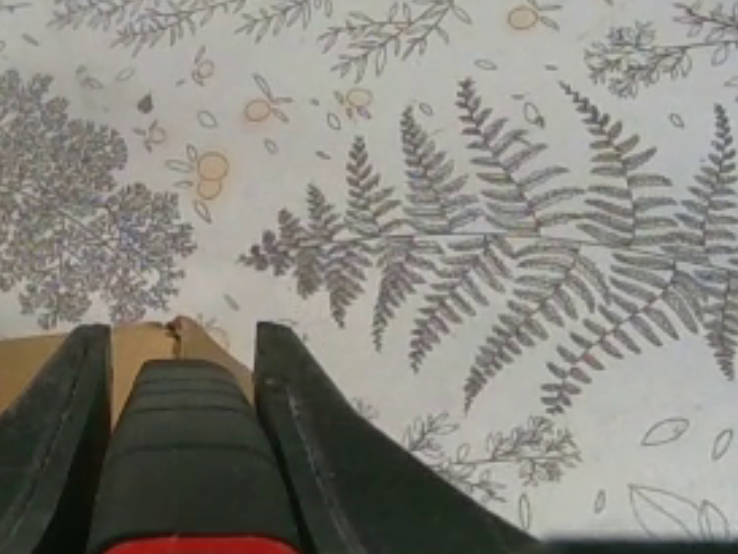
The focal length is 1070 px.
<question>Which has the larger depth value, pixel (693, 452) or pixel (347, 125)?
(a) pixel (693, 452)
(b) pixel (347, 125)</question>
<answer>(b)</answer>
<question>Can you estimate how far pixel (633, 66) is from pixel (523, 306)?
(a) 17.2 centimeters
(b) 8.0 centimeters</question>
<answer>(b)</answer>
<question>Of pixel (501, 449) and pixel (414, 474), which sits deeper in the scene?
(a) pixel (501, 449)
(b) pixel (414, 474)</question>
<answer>(a)</answer>
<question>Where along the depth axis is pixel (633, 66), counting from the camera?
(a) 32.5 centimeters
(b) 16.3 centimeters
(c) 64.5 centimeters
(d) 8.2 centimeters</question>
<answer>(a)</answer>
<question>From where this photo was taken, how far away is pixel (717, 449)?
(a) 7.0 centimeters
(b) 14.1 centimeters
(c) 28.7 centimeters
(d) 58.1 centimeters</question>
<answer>(c)</answer>
